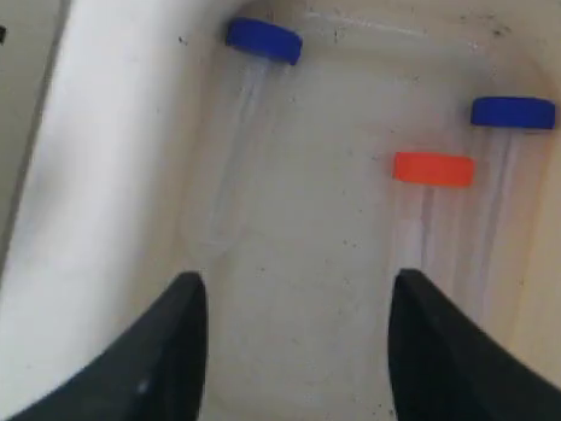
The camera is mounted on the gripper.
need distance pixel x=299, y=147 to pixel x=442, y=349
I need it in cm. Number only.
19.5
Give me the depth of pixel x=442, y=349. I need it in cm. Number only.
8.9
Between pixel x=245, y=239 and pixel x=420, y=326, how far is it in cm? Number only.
18.9
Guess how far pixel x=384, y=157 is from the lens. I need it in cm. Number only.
27.4
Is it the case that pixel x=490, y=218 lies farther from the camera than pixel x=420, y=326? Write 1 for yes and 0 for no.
1
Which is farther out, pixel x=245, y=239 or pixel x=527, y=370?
pixel x=245, y=239
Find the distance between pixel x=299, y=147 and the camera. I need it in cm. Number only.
27.7
